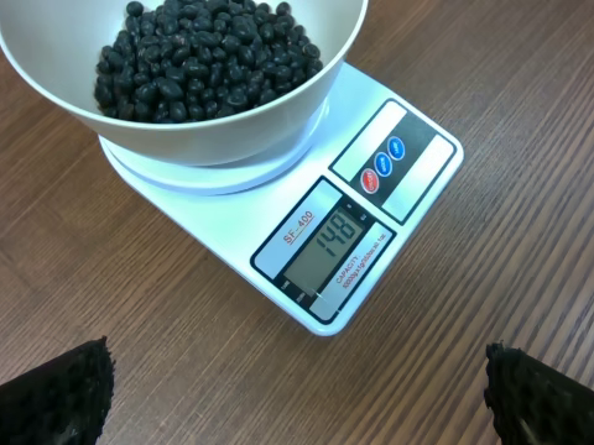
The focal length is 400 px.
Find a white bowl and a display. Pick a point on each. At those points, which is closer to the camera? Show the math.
White bowl: at (55, 32), depth ≈ 20.5 cm
Display: at (329, 245), depth ≈ 22.7 cm
Comparison: 20.5 < 22.7
Closer to the camera: white bowl
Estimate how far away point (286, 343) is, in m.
0.226
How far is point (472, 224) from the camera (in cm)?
25.5
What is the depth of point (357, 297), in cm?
22.0
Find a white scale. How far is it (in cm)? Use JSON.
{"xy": [305, 211], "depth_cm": 23.0}
